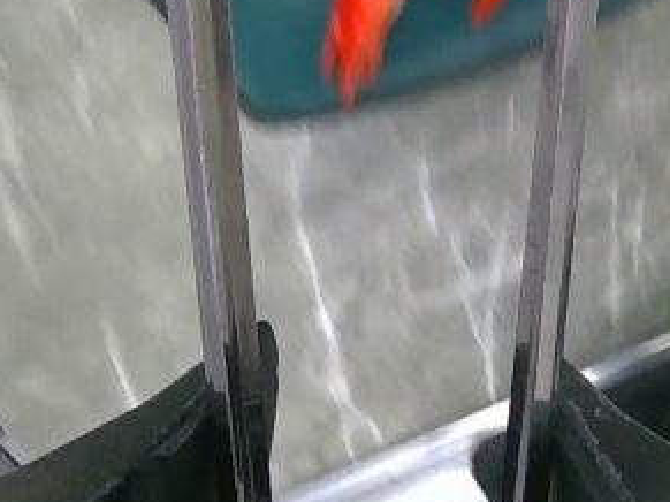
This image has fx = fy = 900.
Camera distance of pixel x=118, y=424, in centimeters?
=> Estimated at 10.5 centimeters.
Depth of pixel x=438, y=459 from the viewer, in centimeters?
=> 36.2 centimeters or so.
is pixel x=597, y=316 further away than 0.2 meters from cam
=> yes
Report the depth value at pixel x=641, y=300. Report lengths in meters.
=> Somewhere near 0.322 meters.
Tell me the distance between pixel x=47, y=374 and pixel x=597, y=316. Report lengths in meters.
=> They're about 0.207 meters apart.
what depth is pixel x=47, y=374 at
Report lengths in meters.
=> That's 0.351 meters.
